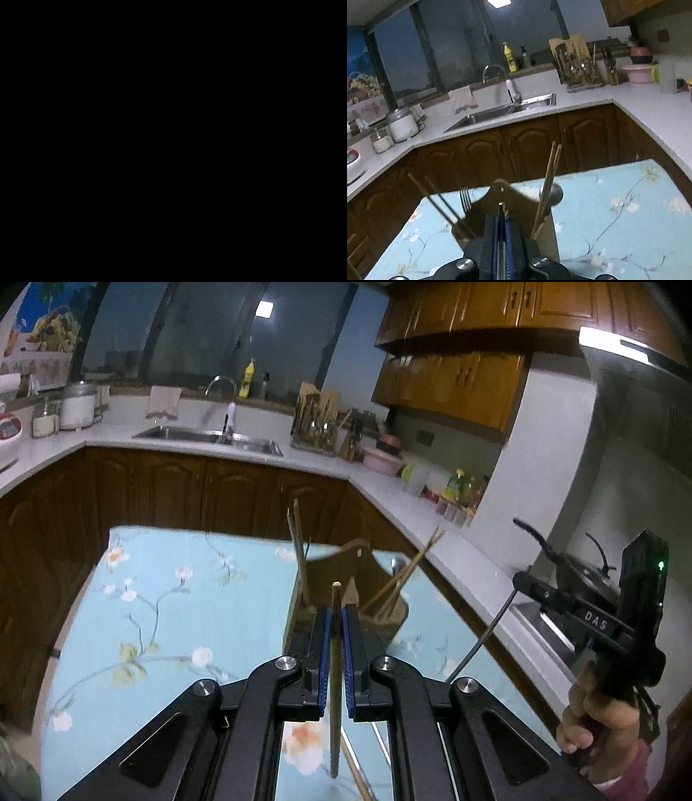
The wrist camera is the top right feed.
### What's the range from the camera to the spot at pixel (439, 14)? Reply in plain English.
The spot at pixel (439, 14) appears at a camera distance of 182 centimetres.

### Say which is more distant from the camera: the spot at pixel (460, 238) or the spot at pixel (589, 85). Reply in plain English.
Of the spot at pixel (460, 238) and the spot at pixel (589, 85), the more distant from the viewpoint is the spot at pixel (589, 85).

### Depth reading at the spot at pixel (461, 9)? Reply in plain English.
The camera depth at the spot at pixel (461, 9) is 178 centimetres.

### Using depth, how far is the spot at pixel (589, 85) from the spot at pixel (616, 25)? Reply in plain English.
Taking depth into account, the spot at pixel (589, 85) and the spot at pixel (616, 25) are 60 centimetres apart.

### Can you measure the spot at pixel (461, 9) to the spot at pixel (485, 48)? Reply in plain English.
Measured in 3D, the distance from the spot at pixel (461, 9) to the spot at pixel (485, 48) is 50 centimetres.

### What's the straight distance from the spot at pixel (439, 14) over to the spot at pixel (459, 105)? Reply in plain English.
Measured point to point, the spot at pixel (439, 14) and the spot at pixel (459, 105) are 100 centimetres apart.

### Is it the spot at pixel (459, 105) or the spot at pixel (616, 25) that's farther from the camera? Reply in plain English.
Between the spot at pixel (459, 105) and the spot at pixel (616, 25), the object deeper in the scene is the spot at pixel (459, 105).

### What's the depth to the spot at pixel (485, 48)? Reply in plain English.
The image puts the spot at pixel (485, 48) at a depth of 187 centimetres.

